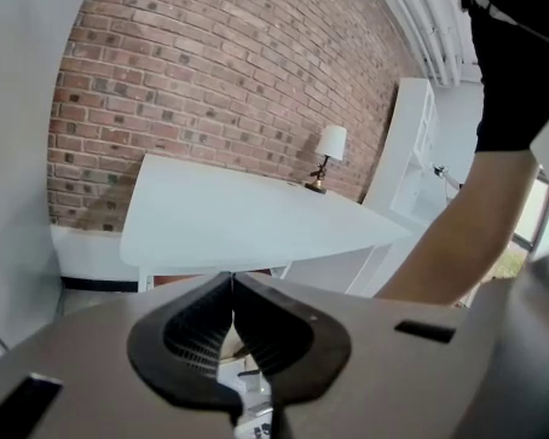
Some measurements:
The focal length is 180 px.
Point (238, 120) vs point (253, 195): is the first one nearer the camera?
no
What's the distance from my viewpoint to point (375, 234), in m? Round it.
The depth is 0.68m.
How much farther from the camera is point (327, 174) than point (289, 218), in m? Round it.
It's 0.76m deeper.
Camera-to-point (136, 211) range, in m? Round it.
That's 0.26m.
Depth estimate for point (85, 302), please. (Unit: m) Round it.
Depth: 0.58m.
